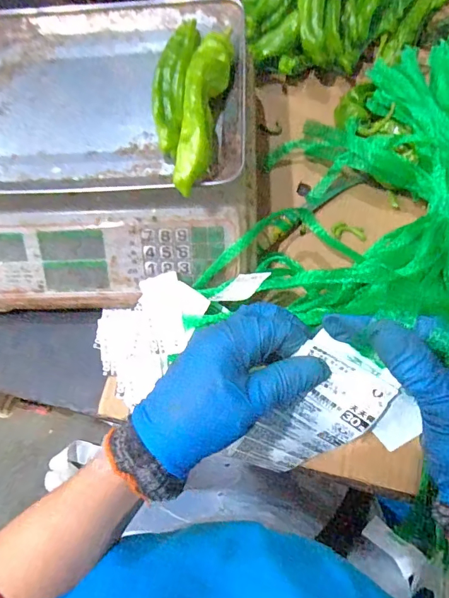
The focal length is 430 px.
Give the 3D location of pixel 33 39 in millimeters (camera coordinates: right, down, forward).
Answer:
(-216, -293, 481)

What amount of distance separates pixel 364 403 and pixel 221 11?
17.08 inches

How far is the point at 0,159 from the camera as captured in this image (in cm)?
42.3

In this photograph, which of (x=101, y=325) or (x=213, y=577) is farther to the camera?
(x=101, y=325)

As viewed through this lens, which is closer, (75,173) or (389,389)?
(389,389)

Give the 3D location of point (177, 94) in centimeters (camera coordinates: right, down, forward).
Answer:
(-4.6, -19.9, 41.4)

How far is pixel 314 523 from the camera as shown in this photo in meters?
0.463

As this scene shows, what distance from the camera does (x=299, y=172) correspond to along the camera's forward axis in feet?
1.740

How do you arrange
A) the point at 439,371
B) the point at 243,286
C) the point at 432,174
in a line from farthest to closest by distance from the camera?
the point at 432,174 > the point at 243,286 > the point at 439,371

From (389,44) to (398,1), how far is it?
68 millimetres

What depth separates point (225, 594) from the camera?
23.7cm

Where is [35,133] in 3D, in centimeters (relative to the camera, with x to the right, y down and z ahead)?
(-19.2, -16.9, 43.4)

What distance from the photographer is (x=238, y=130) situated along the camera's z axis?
40.2 cm

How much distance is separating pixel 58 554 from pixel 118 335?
0.736ft

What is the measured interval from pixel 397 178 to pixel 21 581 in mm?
488

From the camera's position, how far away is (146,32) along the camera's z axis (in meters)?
0.465

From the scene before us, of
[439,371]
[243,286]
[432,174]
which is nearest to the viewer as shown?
[439,371]

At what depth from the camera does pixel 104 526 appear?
10.40 inches

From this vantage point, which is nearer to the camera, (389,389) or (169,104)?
(389,389)

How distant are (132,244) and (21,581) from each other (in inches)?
11.37

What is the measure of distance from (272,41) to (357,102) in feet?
0.465

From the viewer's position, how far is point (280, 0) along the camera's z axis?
0.545 m

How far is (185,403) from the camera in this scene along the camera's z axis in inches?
9.63
